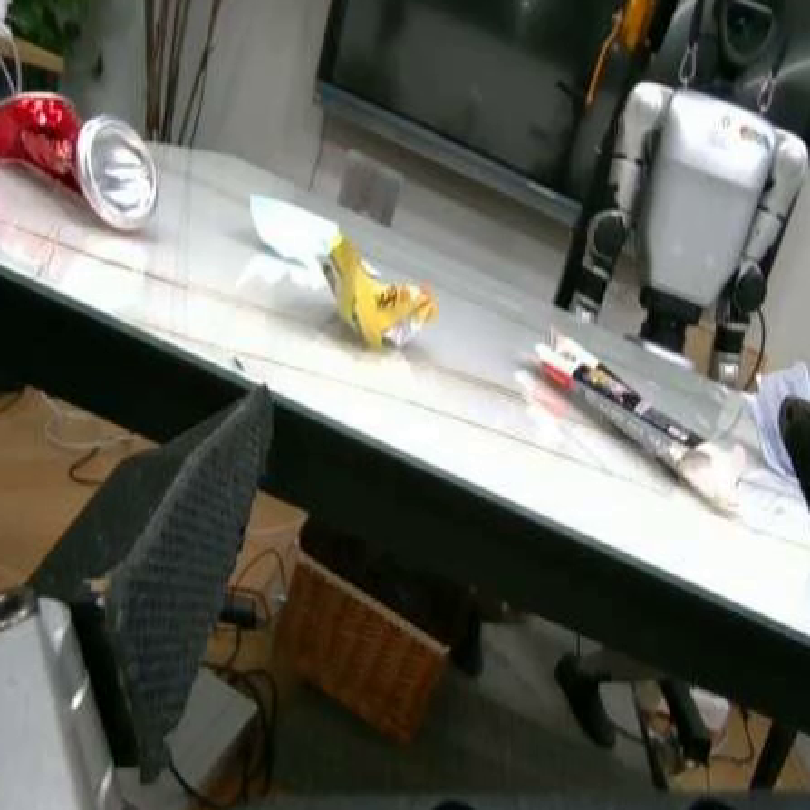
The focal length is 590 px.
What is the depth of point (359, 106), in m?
2.360
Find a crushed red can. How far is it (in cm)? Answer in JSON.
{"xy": [95, 158], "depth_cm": 37.1}
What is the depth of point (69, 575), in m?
0.073
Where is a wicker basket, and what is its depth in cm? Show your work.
Location: (356, 649)
Edges: (326, 690), (383, 606)
Apparent size = sqrt((383 - 326)**2 + (690 - 606)**2) = 102 px
Physical size ~ 17.7 cm
Depth = focal length * physical size / apparent size = 590 * 17.7 / 102 = 102.4 cm
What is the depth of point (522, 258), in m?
2.582
